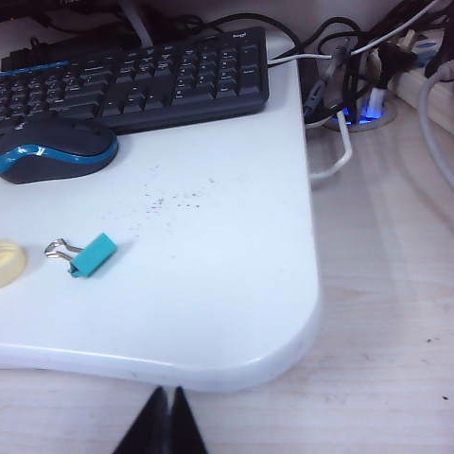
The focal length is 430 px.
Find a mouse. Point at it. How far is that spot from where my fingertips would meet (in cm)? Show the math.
Where the fingertips would meet: pixel (172, 393), depth ≈ 9.6 cm
Mouse: pixel (46, 148), depth ≈ 32.2 cm
Ahead = object depth − fingertip depth = 32.2 − 9.6 = 22.6 cm
Right of the fingertips ≈ -11.5 cm
Down from the fingertips ≈ -9.4 cm
Straight-line distance = √(ahead² + right² + down²) = √(22.6² + (-11.5)² + (-9.4)²) = 27.0 cm
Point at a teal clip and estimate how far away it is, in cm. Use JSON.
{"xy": [95, 254], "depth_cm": 24.1}
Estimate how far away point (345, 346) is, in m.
0.243
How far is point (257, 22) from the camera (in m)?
0.523
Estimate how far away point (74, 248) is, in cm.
26.2
